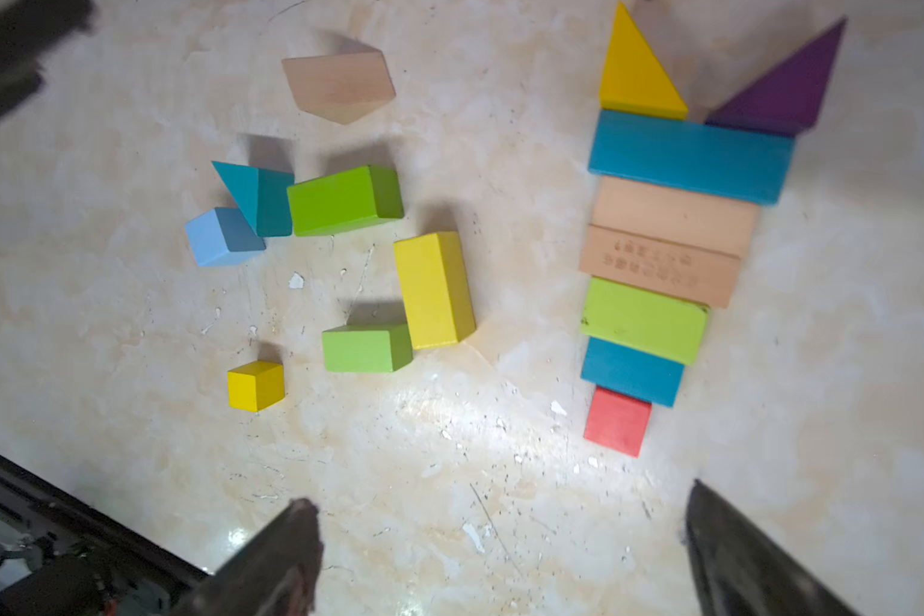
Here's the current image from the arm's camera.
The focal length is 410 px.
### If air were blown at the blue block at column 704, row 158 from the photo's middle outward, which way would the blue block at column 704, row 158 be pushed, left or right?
right

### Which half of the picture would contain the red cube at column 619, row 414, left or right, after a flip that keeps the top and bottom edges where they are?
left

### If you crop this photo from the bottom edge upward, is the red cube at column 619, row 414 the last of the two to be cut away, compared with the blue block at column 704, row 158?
no

